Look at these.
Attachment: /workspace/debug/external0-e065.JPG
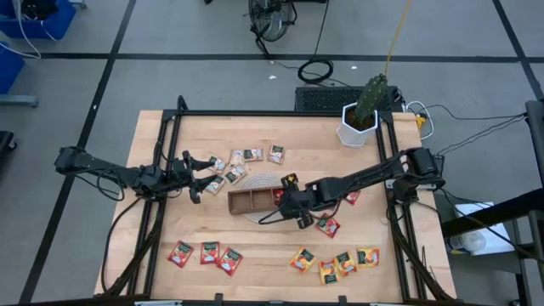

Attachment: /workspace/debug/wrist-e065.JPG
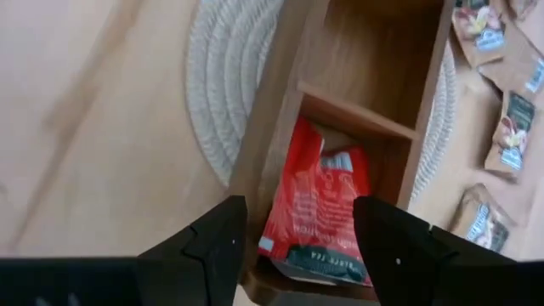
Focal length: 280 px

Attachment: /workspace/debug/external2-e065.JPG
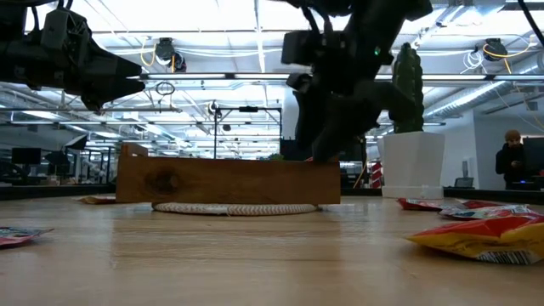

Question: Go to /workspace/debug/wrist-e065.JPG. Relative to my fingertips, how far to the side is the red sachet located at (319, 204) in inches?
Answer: right: 0.4 inches

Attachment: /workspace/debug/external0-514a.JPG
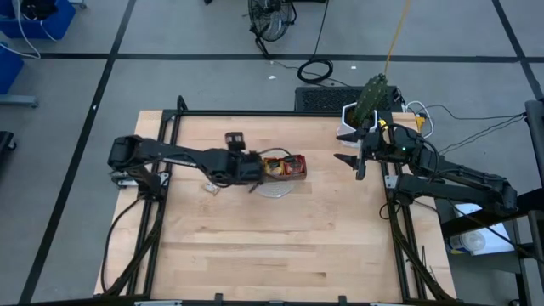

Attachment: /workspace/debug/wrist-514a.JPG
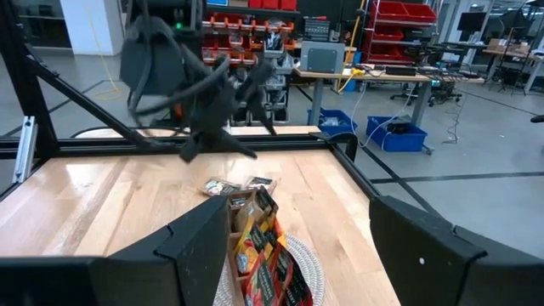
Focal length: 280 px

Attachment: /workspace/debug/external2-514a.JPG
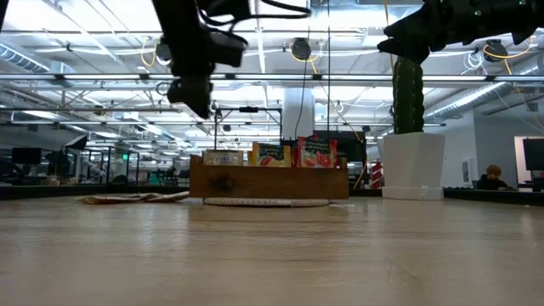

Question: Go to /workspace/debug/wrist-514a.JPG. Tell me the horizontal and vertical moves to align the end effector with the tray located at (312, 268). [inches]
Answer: right: 1.8 inches; down: 9.9 inches

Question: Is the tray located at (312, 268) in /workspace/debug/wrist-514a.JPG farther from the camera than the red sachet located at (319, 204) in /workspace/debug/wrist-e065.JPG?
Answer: yes

